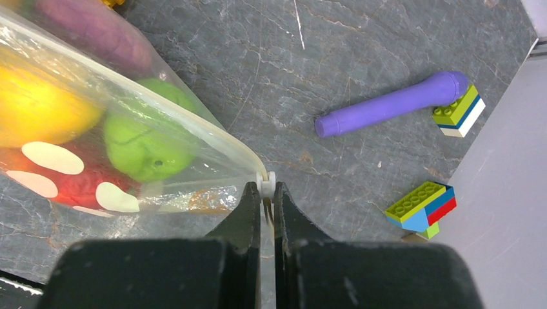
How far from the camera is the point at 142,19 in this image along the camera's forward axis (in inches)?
10.55

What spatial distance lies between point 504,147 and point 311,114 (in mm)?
370

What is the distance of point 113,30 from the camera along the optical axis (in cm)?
18.0

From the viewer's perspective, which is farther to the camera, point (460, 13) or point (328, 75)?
point (460, 13)

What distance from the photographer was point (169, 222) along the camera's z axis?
0.310 m

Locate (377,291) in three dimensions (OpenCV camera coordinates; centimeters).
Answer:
(1.1, 1.5, 3.0)

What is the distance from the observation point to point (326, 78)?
35.1cm

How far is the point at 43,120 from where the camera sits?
0.488 ft

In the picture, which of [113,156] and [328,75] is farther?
[328,75]

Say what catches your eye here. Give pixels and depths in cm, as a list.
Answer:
- green fruit (145,138): 16.7 cm
- small white slider (266,182): 13.2 cm
- purple onion (90,29): 17.1 cm

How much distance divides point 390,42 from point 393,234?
0.290 metres

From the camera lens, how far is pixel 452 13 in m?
0.411

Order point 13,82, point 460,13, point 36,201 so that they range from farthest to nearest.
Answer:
1. point 460,13
2. point 36,201
3. point 13,82

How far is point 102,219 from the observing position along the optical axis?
28.5cm

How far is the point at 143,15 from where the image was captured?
26.7 cm

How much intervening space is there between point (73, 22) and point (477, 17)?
0.530 m

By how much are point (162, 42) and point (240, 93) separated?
93mm

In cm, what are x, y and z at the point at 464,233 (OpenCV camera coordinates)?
(30.7, 12.5, 44.2)
